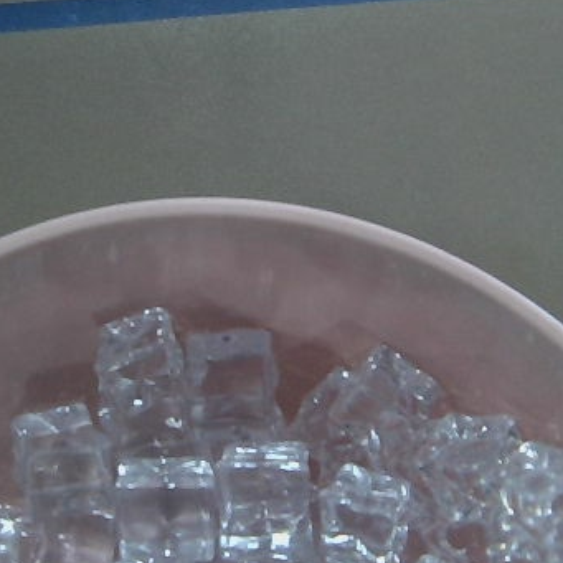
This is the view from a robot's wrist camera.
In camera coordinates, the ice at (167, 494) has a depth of 0.196 m.
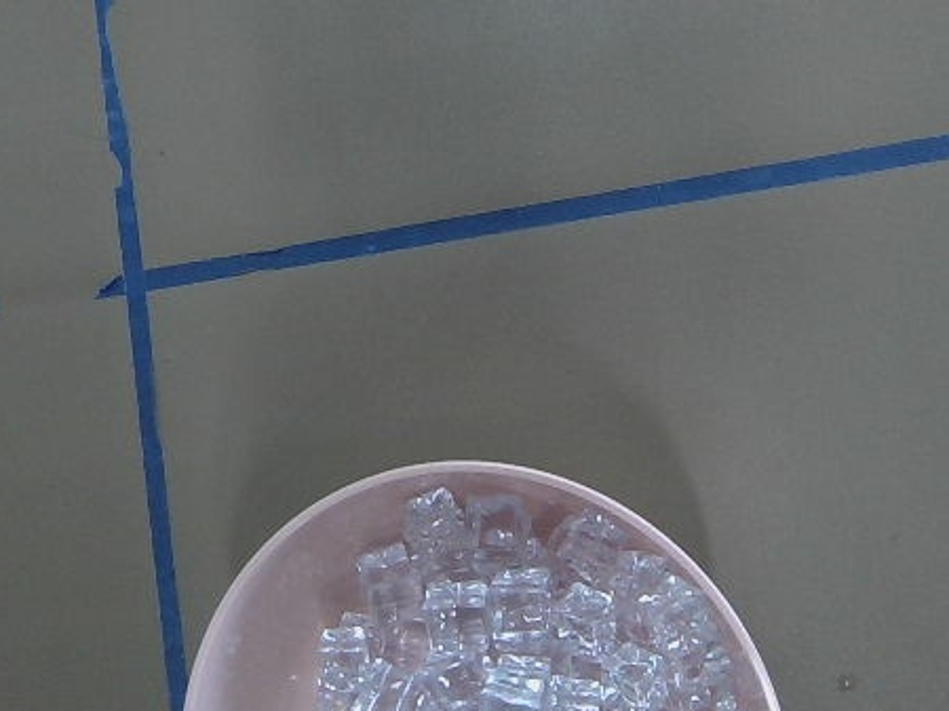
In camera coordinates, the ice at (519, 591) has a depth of 0.378 m.
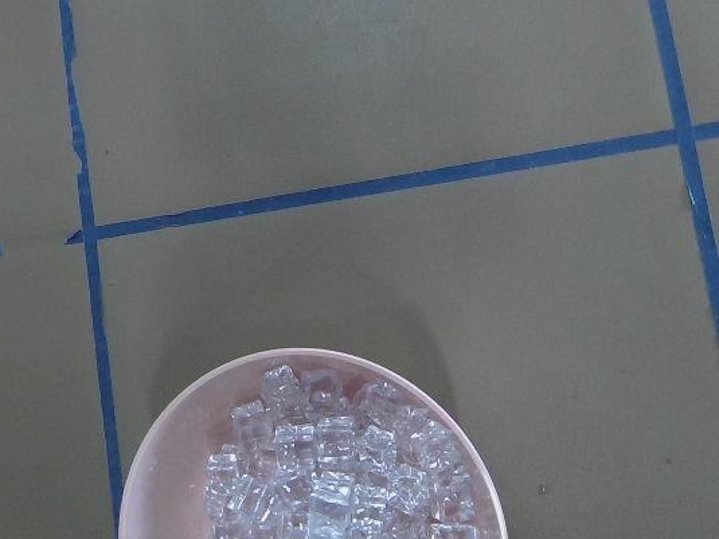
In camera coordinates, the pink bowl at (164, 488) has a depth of 0.364 m.
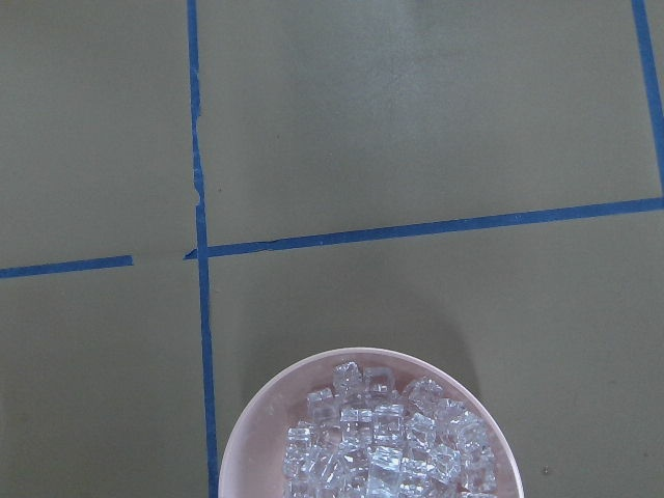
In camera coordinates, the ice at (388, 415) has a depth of 0.376 m.
